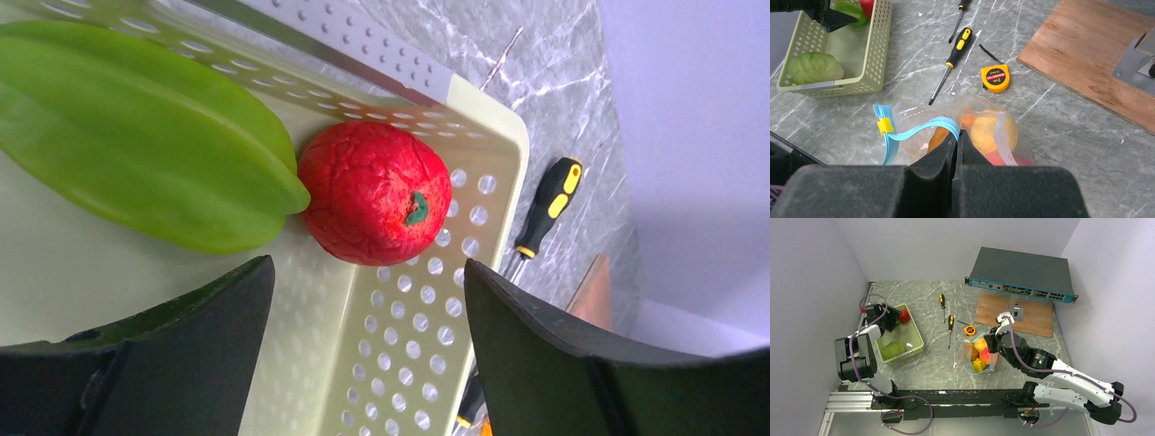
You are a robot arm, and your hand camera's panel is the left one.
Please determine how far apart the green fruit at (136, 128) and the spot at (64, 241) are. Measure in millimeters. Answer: About 63mm
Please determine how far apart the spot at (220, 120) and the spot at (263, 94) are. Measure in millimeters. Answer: About 59mm
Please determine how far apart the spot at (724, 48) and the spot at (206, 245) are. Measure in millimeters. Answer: About 450mm
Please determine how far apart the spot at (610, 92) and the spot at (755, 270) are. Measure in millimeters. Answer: About 400mm
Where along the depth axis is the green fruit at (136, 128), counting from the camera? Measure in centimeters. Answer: About 10.0cm
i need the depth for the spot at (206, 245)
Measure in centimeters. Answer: About 13.2cm
